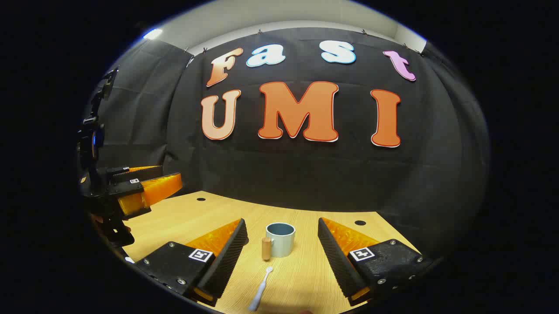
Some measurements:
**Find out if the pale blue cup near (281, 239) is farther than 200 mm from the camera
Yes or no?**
yes

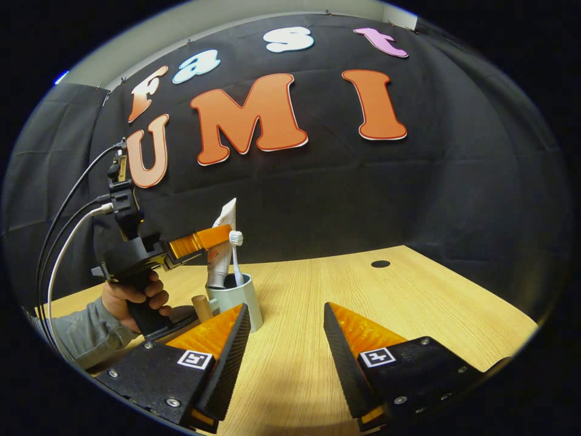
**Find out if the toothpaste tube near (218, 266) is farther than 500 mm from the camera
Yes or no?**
no

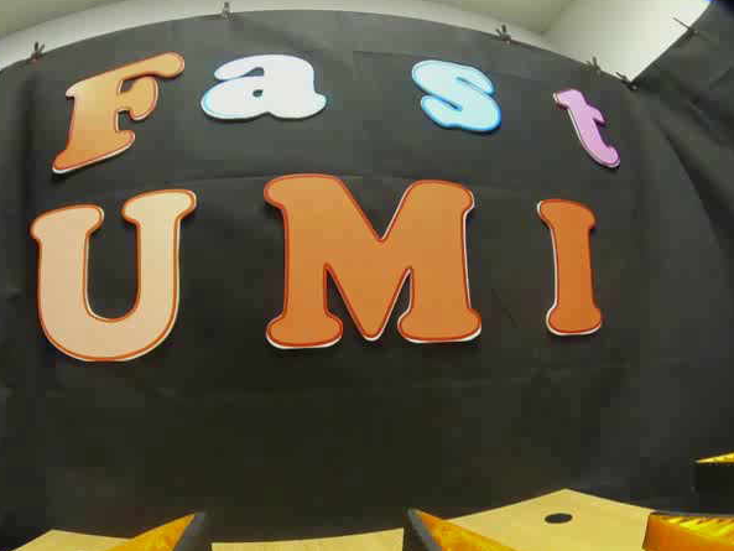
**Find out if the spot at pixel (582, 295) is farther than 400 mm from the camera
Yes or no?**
yes

